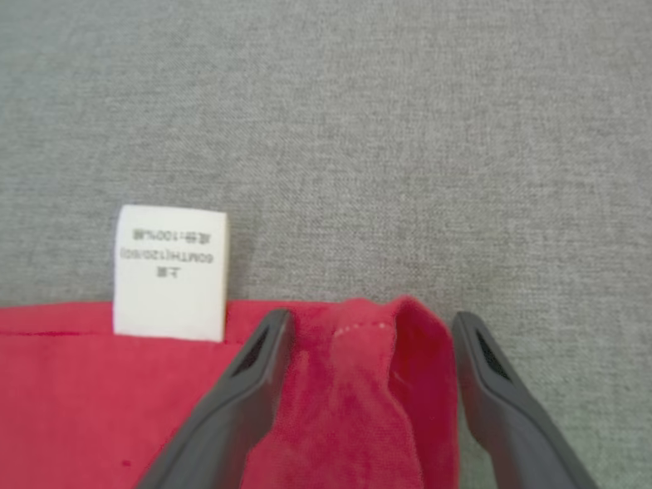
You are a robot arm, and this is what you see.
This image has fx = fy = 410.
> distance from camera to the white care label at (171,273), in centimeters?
It's about 10.5 centimeters away.
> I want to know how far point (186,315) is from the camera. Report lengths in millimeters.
Approximately 105 millimeters.
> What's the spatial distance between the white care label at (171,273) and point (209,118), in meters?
Best guess: 0.060 meters.
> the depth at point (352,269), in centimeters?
Roughly 10.9 centimeters from the viewpoint.
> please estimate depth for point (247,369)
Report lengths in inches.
It's about 3.4 inches away.
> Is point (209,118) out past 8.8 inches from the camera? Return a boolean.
False
